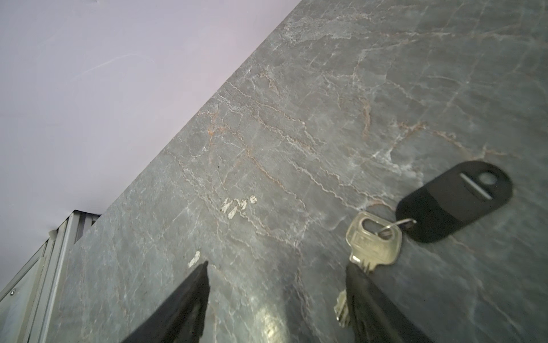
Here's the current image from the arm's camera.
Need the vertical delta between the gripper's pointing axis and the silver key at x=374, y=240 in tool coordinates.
9 millimeters up in the wrist view.

